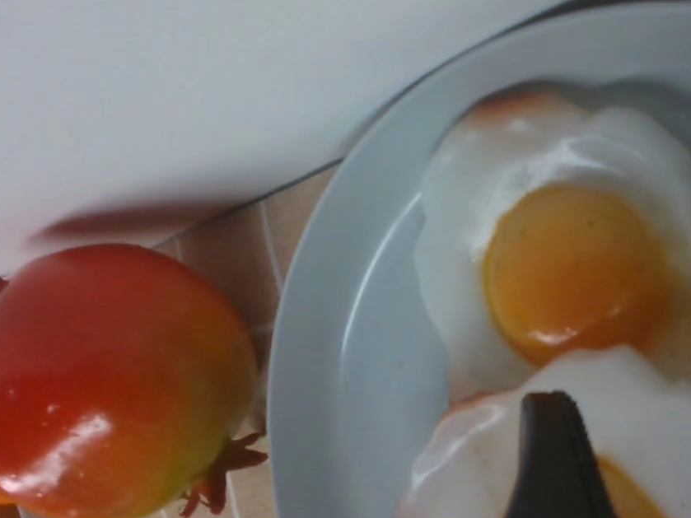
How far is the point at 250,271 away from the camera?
239 mm

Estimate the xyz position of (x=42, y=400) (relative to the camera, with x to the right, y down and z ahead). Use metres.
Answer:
(-0.074, 0.035, 0.190)

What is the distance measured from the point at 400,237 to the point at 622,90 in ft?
0.221

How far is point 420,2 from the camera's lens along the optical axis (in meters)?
0.129

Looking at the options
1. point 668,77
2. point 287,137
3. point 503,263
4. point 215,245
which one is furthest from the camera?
point 215,245

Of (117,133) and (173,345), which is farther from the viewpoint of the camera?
(173,345)

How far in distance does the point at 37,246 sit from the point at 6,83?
130 millimetres

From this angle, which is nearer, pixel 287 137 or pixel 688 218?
pixel 688 218

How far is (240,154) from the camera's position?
191 mm

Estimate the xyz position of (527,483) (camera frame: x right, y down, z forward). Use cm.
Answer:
(2.2, 2.8, 9.0)

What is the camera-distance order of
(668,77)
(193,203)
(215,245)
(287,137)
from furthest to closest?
(215,245), (193,203), (287,137), (668,77)

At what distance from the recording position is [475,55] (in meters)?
0.148

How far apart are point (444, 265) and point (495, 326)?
2.0 cm

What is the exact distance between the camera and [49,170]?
0.176 meters

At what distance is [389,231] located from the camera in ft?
0.612

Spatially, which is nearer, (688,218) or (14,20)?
(14,20)

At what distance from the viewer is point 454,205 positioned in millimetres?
166

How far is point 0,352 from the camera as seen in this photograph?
0.195 meters

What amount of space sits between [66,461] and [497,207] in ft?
0.409

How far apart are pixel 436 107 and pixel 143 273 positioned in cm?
9.0

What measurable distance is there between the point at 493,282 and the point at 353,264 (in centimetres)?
4.4

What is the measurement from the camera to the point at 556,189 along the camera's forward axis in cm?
14.6

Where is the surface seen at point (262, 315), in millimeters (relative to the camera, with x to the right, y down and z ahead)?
(-26, 18, 234)
